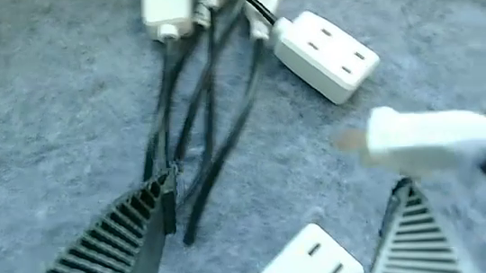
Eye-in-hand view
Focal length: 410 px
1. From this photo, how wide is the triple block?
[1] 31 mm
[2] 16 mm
[1] 31 mm
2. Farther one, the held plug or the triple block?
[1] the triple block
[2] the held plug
[1] the triple block
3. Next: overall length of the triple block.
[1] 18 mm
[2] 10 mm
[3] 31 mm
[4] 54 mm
[4] 54 mm
